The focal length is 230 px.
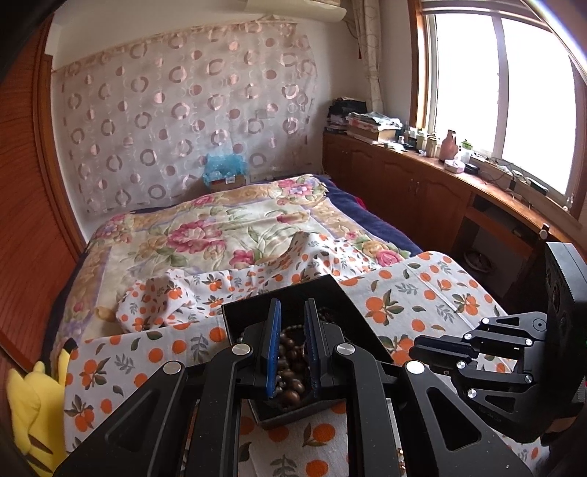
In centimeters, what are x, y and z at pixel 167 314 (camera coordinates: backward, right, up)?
(-48.9, -31.6, -16.3)

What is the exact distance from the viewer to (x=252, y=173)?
1.942 m

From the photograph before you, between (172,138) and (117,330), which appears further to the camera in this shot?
(172,138)

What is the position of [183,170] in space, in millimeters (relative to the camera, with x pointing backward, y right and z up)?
(-1663, -928, 667)

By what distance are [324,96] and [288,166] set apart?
0.793 meters

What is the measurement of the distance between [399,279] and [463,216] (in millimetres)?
1059

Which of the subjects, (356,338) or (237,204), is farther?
(237,204)

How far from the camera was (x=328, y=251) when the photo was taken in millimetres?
659

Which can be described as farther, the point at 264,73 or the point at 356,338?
the point at 264,73

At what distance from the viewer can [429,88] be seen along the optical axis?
126.2 centimetres

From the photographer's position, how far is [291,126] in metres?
1.816

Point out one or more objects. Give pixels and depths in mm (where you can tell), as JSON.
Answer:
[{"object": "brown beads", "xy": [290, 371]}, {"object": "yellow plush toy", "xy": [26, 400]}, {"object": "floral quilt", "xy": [220, 228], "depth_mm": 992}, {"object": "box", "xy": [235, 316], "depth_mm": 227}]

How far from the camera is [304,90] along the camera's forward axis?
165.6cm

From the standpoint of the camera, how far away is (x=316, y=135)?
1971 mm

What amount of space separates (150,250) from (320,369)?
1.024 m

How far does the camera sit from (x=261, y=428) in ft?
0.541

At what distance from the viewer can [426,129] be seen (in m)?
1.477

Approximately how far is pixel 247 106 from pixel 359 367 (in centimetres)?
200.6
